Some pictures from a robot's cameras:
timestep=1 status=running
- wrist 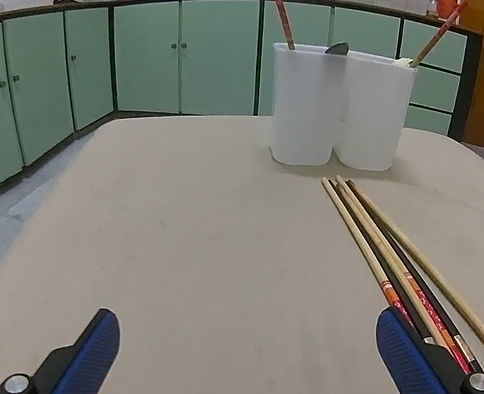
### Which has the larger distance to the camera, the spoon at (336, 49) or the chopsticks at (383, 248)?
The spoon.

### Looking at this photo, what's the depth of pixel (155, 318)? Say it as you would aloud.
Eighteen centimetres.

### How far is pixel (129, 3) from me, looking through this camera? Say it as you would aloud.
One hundred seventy-five centimetres.

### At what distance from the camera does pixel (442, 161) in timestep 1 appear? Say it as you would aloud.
Forty-one centimetres.

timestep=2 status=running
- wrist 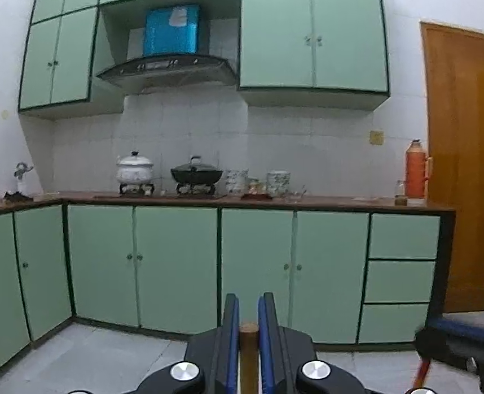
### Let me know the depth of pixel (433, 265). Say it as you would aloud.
One hundred fifty-three centimetres.

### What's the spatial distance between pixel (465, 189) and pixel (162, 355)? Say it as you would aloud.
Two hundred twelve centimetres.

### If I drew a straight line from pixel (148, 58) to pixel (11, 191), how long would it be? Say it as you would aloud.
One hundred twenty-five centimetres.

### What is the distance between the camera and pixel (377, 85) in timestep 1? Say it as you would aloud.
Thirty-one centimetres.

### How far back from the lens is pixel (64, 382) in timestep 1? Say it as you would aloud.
Seven centimetres.

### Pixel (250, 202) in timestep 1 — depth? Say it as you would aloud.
Twenty-nine centimetres.

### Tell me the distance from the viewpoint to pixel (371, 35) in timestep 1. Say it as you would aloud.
One hundred fifty-four centimetres.

